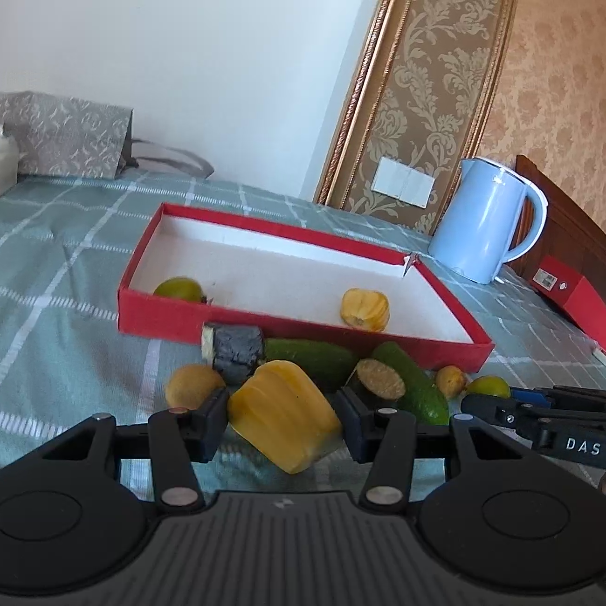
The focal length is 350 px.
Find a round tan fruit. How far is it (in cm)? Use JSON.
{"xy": [192, 391], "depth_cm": 16.1}
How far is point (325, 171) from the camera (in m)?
0.749
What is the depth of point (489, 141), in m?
0.828
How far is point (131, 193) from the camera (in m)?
0.447
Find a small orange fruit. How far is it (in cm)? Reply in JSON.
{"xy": [451, 380], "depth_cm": 24.2}
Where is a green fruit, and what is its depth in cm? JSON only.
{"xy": [179, 288], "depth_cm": 21.5}
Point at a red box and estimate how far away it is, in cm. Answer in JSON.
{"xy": [580, 299], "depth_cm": 59.0}
